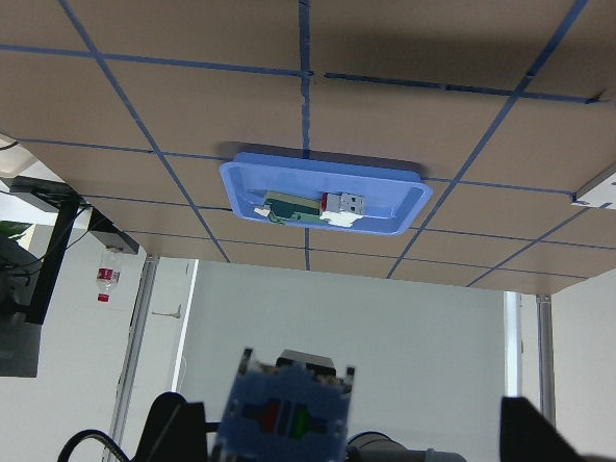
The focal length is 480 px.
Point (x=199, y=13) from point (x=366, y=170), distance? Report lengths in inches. 13.8 inches.
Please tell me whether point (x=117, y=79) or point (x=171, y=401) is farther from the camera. Point (x=117, y=79).
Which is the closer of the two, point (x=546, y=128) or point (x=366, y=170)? Point (x=546, y=128).
